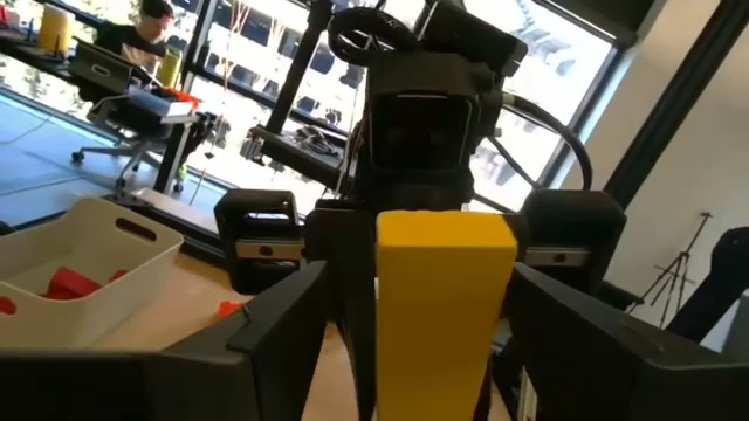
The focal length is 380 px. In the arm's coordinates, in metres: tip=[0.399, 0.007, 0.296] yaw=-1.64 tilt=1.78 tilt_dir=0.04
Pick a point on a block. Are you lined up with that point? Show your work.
Block: at (445, 316)
Spot straight below the gripper: (378, 349)
Error right in the image ~ 0.010 m
Error up in the image ~ -0.010 m (as if seen from straight overhead; perspective puts the point's pixel above the landing spot)
Image right, in the arm's axes = (cos(yaw), sin(yaw)) = (cos(-1.64), sin(-1.64)) = (-0.069, -0.998)
Image up, in the arm's axes = (-sin(yaw), cos(yaw)) = (0.998, -0.069)
Move = error right * image right + error up * image up = 0.010 * (-0.069, -0.998) + (-0.010) * (0.998, -0.069) = (-0.011, -0.009) m
Goal = tip + move = (0.399, 0.007) + (-0.011, -0.009) = (0.388, -0.002) m
Length of the move = sqrt((-0.011)**2 + (-0.009)**2) = 0.014 m
Lined up (within 0.02 m)? 0.014 < 0.02, so yes
